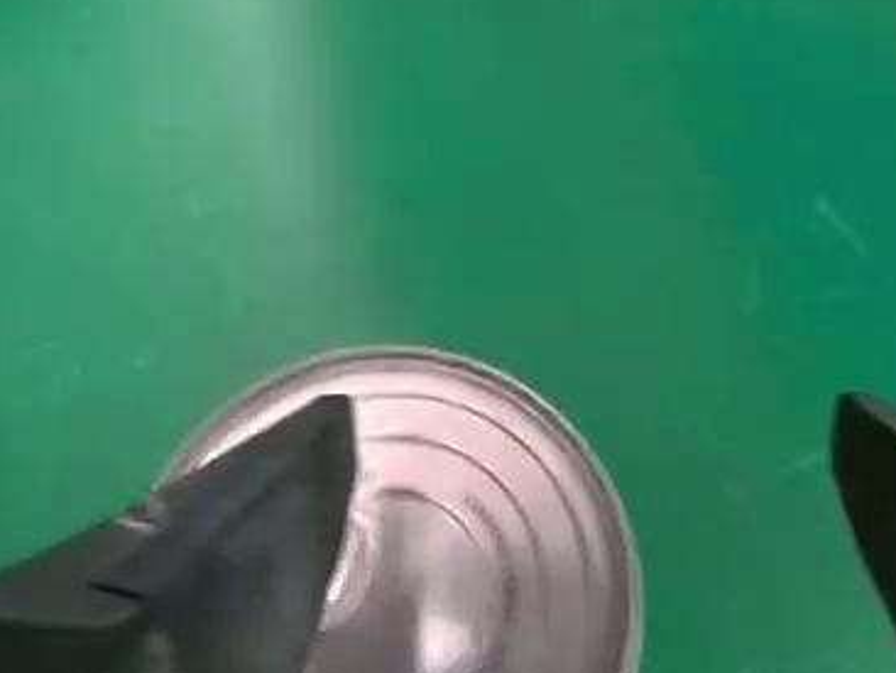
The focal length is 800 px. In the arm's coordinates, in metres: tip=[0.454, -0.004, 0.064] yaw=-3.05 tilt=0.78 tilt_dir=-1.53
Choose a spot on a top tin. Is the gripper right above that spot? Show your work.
Top tin: at (432, 539)
Going straight down, the gripper lands at: (573, 514)
Offset right in the image ≈ -0.029 m
Offset up in the image ≈ -0.006 m
Image right, in the arm's axes = (cos(yaw), sin(yaw)) = (cos(-3.05), sin(-3.05)) = (-0.996, -0.091)
Image up, in the arm's axes = (-sin(yaw), cos(yaw)) = (0.091, -0.996)
Move = offset right × image right + offset up × image up = -0.029 × (-0.996, -0.091) + (-0.006) × (0.091, -0.996) = (0.028, 0.009) m
Goal = tip + move = (0.454, -0.004) + (0.028, 0.009) = (0.482, 0.005) m
Length of the move = √(0.028² + 0.009²) = 0.029 m
Lined up (within 0.02 m)? 0.029 ≥ 0.02, so no
